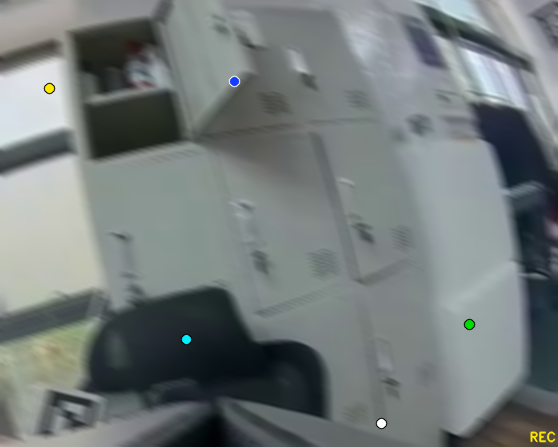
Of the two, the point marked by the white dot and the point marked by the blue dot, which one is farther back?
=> the point marked by the white dot
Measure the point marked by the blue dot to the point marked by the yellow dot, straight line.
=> roughly 1465 mm
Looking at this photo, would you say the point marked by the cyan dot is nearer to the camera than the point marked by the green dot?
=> yes
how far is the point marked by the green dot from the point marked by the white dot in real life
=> roughly 434 mm
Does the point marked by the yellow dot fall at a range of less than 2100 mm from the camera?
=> yes
